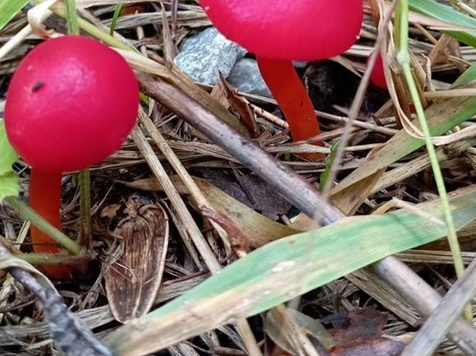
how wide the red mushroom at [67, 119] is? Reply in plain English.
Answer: The red mushroom at [67, 119] is approximately 2.1 cm in width.
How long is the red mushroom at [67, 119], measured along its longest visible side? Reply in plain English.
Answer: The longest visible dimension of the red mushroom at [67, 119] is 3.9 cm.
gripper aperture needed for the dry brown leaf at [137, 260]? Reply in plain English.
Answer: Width-wise, the dry brown leaf at [137, 260] comes in at 0.9 cm.
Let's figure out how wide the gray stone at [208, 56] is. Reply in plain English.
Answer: In reality, the gray stone at [208, 56] is 1.3 cm wide.
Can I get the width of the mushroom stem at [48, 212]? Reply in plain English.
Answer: From the image, the width of the mushroom stem at [48, 212] is estimated at 0.6 cm.
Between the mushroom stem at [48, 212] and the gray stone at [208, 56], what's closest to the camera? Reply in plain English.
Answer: Looking at the mushroom stem at [48, 212] and the gray stone at [208, 56], the camera sits closer to the mushroom stem.
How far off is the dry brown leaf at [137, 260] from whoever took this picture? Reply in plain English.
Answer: The range from the camera to the dry brown leaf at [137, 260] is 20.6 cm.
